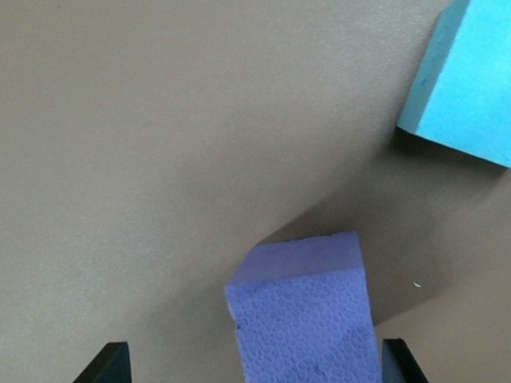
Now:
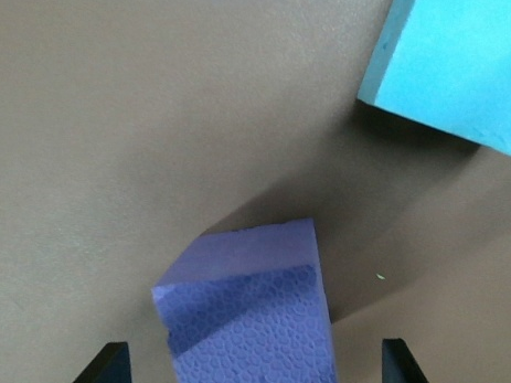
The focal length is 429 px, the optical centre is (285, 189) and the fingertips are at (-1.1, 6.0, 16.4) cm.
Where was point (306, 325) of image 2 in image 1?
[355, 320]
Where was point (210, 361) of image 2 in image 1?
[272, 351]
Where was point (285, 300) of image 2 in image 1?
[338, 299]
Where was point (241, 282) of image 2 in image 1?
[299, 282]
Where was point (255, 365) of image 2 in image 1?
[310, 356]
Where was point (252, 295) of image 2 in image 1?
[309, 294]
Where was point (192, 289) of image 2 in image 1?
[258, 288]
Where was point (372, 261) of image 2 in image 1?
[410, 270]
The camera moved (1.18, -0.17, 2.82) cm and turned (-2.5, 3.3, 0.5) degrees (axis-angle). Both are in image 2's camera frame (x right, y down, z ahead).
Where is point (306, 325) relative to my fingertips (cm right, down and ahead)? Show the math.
In image 1: (355, 320)
Lens distortion: small
Corrected for the turn = (355, 320) rotated by (2.5, -3.3, -0.5) degrees = (330, 298)
Shift in y = 298 − 325 = -27 px
Pixels from centre = 298 − 189 = 109 px
Depth = (focal length × move down − pixels from centre × move ahead) / shift = (429 × (-0.17) − 109 × 2.82) / (-27) = (-72.93 − 307.38) / (-27) = -380.31 / (-27) = 14.1 cm
Right of the camera = (x − centre x) × depth / focal length = (306 − 285) × 14.1 / 429 = 0.7 cm
Down from the camera = (y − centre y) × depth / focal length = (325 − 189) × 14.1 / 429 = 4.5 cm
Offset = (right, down, depth) − fingertips = (0.7, 4.5, 14.1) − (-1.1, 6.0, 16.4) = (1.8, -1.5, -2.3) cm
Between the fingers? maybe
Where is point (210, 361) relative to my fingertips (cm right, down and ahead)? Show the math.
In image 1: (272, 351)
Lens distortion: small
Corrected for the turn = (272, 351) rotated by (2.5, -3.3, -0.5) degrees = (249, 331)
Shift in x = 249 − 210 = 39 px
Pixels from centre = 249 − 285 = -36 px
Depth = (focal length × move right − pixels from centre × move ahead) / shift = (429 × 1.18 − (-36) × 2.82) / 39 = (506.22 − (-101.52)) / 39 = 607.74 / 39 = 15.6 cm
Right of the camera = (x − centre x) × depth / focal length = (210 − 285) × 15.6 / 429 = -2.7 cm
Down from the camera = (y − centre y) × depth / focal length = (361 − 189) × 15.6 / 429 = 6.3 cm
Offset = (right, down, depth) − fingertips = (-2.7, 6.3, 15.6) − (-1.1, 6.0, 16.4) = (-1.6, 0.3, -0.8) cm
Between the fingers? yes
